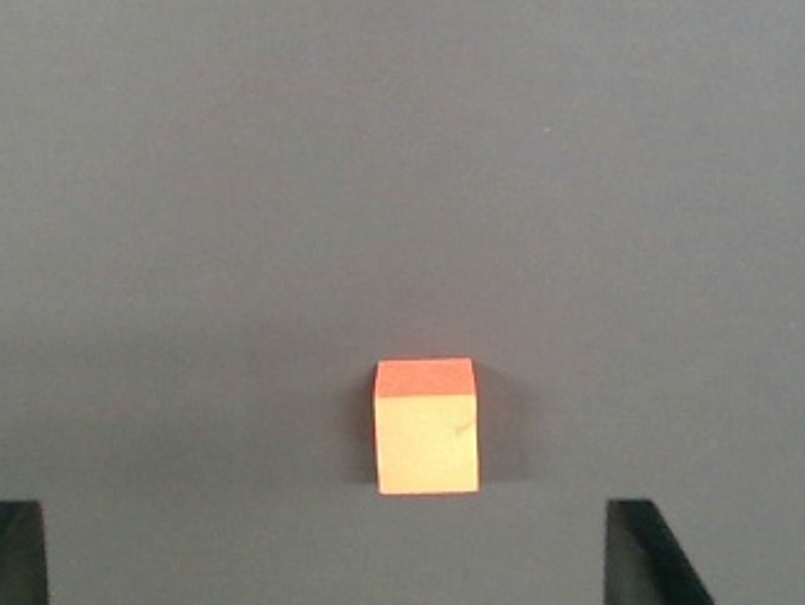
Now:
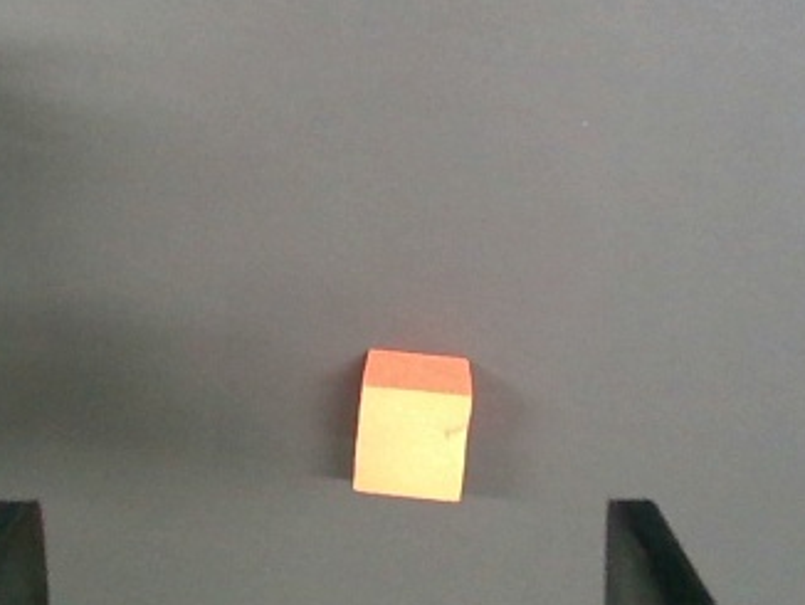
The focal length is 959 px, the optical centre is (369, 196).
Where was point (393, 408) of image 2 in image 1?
[405, 414]
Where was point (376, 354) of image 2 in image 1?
[385, 365]
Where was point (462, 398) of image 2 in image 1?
[468, 397]
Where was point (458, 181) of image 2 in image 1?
[437, 198]
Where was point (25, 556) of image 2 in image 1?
on the gripper
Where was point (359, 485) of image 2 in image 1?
[383, 487]
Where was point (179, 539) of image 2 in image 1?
[227, 558]
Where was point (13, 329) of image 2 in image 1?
[49, 387]
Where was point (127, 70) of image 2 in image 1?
[119, 137]
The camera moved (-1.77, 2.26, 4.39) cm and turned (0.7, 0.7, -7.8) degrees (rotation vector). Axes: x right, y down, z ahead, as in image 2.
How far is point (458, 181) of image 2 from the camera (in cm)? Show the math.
In image 1: (437, 198)
Lens distortion: small
With the camera's turn undone = (437, 198) rotated by (-0.7, -0.7, 7.8) degrees = (424, 218)
Parallax in y = 218 - 181 = 37 px
Pixels from centre = 218 - 196 = 22 px
Depth = (focal length * move down - pixels from centre * move ahead) / parallax = (959 * 2.26 - 22 * 4.39) / 37 = (2167.34 - 96.58) / 37 = 2070.76 / 37 = 56.0 cm
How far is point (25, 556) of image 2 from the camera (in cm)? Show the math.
In image 1: it moves with the camera, so can't triangulate
Estimated depth: about 14.7 cm
